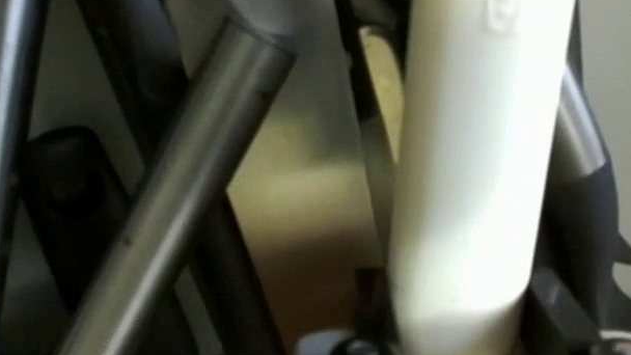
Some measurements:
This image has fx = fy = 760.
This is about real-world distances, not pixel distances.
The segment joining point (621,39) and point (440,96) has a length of thirteen centimetres.
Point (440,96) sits fourteen centimetres from the camera.
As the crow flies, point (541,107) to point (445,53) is two centimetres.
